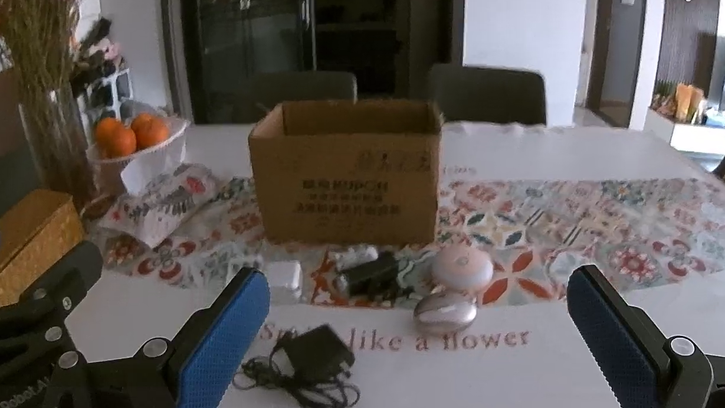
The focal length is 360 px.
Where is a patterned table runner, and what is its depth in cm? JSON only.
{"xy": [645, 231], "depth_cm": 48.4}
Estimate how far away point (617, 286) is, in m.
0.383
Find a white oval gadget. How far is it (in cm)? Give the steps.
Location: (462, 268)
Edge pixels: (432, 263), (493, 274)
Span in the image = √((493 - 432)² + (274 - 263)²) = 62 px
Actual span ≈ 7.0 cm
Distance from the camera = focal length · actual span / span in the image = 360 · 7.0 / 62 = 40.6 cm
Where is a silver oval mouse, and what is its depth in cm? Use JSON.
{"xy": [442, 311], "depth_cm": 32.9}
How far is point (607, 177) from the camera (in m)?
0.651
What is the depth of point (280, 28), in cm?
165.7
